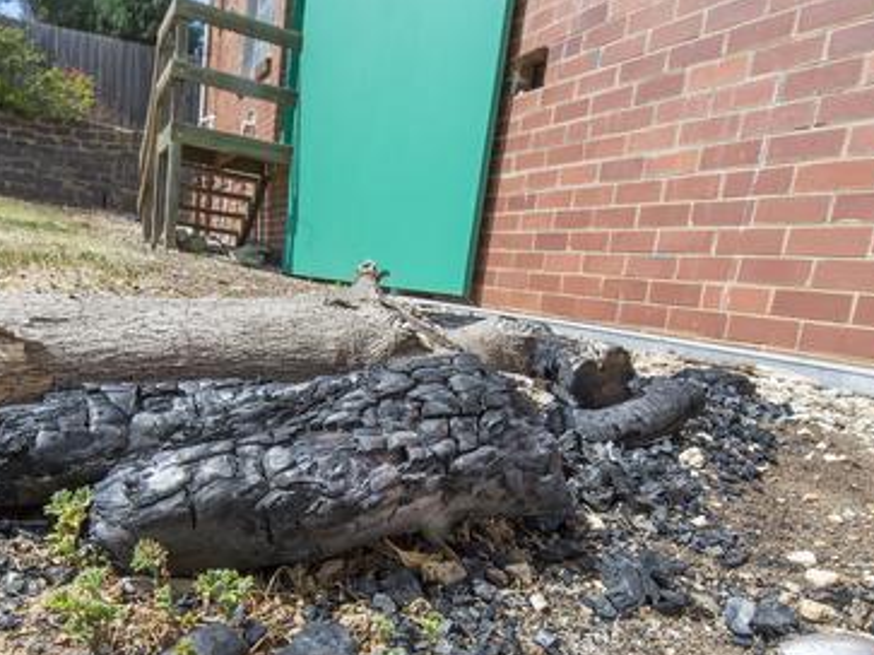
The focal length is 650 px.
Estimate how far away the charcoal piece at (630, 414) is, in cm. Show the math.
Edge pixels: (575, 432), (703, 386)
Actual size ≈ 40.4 cm
Size in the image = √((703 - 575)² + (432 - 386)²) = 136 px
Distance from the camera = focal length · actual size / size in the image = 650 · 40.4 / 136 = 193.1 cm
